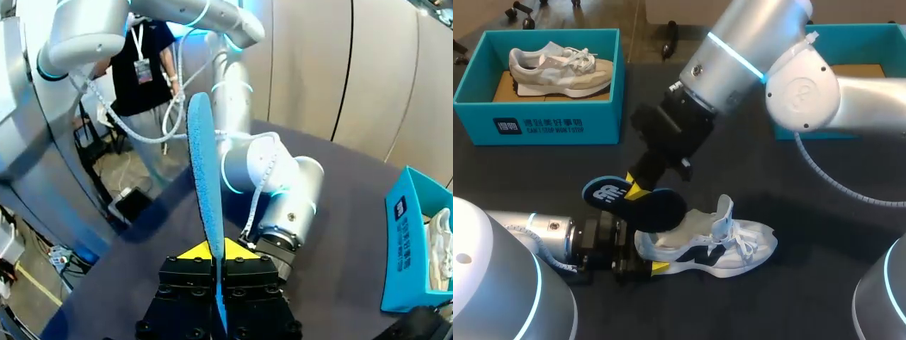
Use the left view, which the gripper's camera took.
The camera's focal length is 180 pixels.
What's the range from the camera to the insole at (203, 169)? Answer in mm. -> 80 mm
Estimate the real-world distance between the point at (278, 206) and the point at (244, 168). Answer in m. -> 0.095 m
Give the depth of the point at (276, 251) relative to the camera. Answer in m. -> 0.258 m
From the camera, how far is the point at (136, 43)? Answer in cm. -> 66.3 cm
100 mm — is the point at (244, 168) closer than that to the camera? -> No
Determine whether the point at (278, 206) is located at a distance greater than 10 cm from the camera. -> Yes
